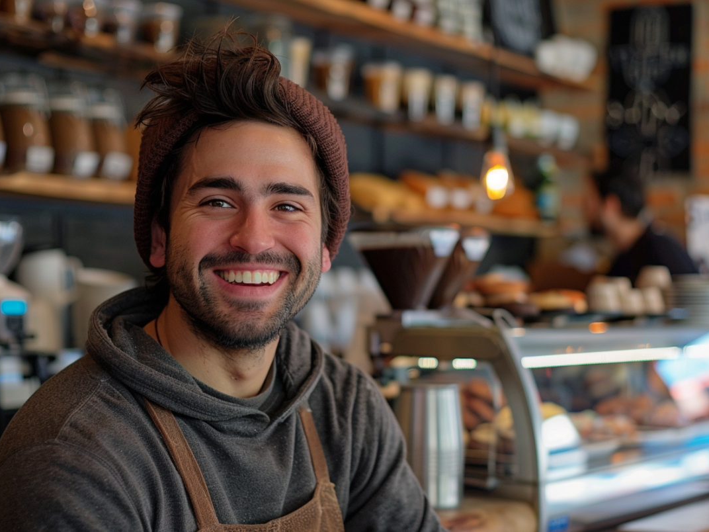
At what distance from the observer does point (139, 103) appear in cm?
343

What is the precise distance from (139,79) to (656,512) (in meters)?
2.39

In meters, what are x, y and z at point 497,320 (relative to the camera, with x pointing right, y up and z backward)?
(0.33, -0.12, -1.94)

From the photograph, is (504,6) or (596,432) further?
(504,6)

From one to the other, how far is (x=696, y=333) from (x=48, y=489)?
1.93m

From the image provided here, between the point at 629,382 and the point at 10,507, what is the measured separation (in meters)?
1.76

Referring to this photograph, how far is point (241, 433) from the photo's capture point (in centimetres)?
133

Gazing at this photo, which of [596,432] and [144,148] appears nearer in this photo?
[144,148]

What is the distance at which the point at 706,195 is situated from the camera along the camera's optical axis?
17.7ft

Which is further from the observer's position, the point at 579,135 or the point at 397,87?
the point at 579,135

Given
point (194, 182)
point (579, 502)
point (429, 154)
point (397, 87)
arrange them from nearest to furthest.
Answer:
point (194, 182) → point (579, 502) → point (397, 87) → point (429, 154)

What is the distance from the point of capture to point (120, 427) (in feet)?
3.84

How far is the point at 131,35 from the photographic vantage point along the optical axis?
9.61 ft

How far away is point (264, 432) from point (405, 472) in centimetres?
33

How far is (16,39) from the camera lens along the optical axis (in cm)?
268

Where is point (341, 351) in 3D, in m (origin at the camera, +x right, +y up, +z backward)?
(-0.05, -0.31, -3.11)

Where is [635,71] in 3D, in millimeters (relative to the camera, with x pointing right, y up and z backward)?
(1881, 1297, -5661)

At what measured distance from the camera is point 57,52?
2880 millimetres

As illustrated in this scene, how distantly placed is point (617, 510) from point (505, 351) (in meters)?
0.53

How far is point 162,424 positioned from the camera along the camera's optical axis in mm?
1228

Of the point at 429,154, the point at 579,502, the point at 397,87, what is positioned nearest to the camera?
the point at 579,502

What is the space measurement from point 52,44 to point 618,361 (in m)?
1.98

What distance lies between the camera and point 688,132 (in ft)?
17.8
